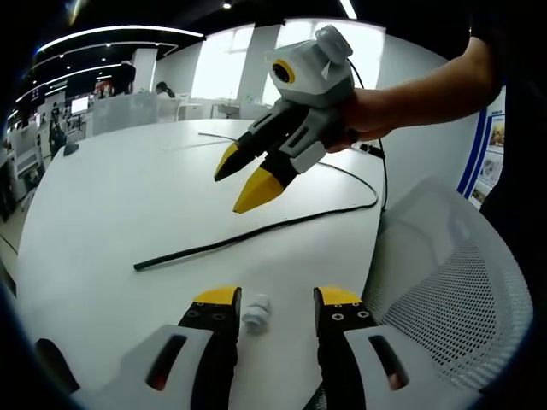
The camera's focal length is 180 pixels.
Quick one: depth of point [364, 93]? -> 5.8in.
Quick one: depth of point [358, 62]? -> 71.9in.
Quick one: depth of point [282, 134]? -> 7.5in.
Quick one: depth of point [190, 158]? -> 17.2in.
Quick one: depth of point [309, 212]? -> 13.1in.
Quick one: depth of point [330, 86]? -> 4.9in.
